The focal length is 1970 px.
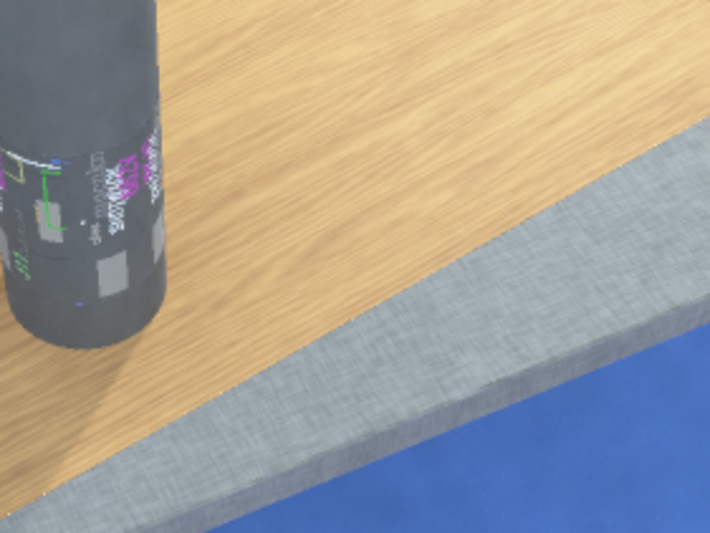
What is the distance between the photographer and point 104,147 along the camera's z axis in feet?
3.05

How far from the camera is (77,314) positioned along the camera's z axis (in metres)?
1.02

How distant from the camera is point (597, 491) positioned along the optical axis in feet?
6.94

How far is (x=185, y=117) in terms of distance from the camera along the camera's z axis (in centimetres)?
115.6

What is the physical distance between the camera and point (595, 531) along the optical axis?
208.3 centimetres
